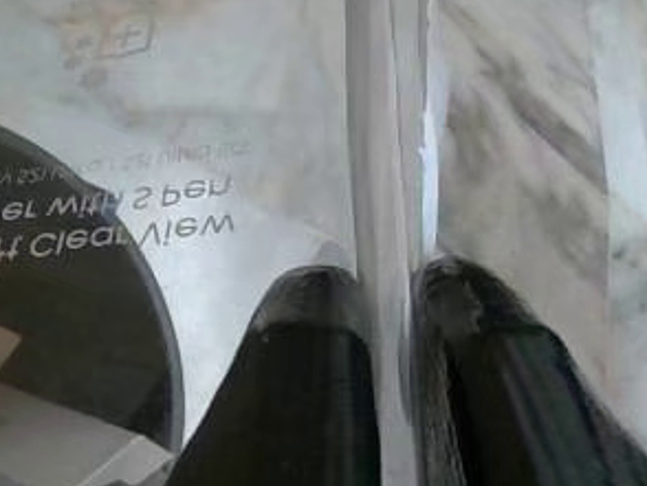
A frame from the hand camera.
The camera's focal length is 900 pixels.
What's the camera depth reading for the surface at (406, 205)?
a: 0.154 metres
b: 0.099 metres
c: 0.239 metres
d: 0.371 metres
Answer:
b: 0.099 metres
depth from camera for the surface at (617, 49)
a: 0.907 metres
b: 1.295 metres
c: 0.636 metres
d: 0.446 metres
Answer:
b: 1.295 metres
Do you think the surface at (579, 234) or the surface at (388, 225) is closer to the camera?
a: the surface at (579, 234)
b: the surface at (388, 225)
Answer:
b: the surface at (388, 225)
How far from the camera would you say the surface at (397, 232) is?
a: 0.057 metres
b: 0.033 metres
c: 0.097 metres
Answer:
c: 0.097 metres
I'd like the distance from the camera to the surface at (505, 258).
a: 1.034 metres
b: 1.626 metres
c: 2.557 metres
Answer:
a: 1.034 metres
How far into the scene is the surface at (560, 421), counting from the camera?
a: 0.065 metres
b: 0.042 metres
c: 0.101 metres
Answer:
a: 0.065 metres
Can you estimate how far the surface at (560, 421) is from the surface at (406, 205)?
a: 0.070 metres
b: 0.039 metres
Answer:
b: 0.039 metres
